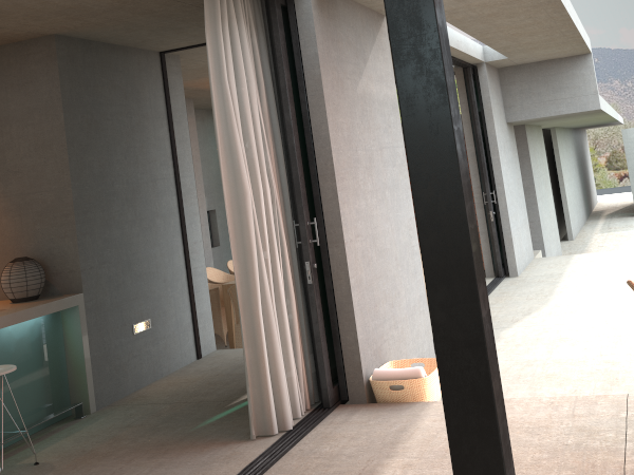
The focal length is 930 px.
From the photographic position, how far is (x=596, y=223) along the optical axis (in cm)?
2966

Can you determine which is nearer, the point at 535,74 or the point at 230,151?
the point at 230,151

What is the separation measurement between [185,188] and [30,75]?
2236mm

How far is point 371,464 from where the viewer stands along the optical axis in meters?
5.31

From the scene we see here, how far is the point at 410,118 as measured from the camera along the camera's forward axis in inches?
89.2

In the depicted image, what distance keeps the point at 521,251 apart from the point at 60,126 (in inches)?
376

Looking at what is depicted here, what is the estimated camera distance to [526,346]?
936 cm

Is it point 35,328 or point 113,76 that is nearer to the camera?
point 35,328

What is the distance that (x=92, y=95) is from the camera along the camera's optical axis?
763 centimetres

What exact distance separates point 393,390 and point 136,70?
3.77 meters

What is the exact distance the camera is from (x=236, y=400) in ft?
23.4

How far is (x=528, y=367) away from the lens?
27.8 feet

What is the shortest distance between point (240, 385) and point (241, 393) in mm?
271

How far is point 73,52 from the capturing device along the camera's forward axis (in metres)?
7.41

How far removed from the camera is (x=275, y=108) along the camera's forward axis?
656 centimetres

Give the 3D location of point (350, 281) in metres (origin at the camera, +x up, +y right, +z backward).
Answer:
(-0.29, 0.23, -6.60)

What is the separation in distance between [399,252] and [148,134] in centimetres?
252

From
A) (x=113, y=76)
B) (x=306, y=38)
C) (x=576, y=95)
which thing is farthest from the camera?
(x=576, y=95)

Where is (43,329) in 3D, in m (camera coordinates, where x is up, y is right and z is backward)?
(-0.69, -2.04, -7.07)

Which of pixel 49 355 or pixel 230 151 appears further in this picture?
pixel 49 355

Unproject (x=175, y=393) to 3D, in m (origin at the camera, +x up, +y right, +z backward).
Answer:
(-1.22, -1.13, -7.65)

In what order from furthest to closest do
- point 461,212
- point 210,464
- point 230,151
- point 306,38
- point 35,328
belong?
point 35,328 → point 306,38 → point 230,151 → point 210,464 → point 461,212

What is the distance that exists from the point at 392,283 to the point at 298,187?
155cm
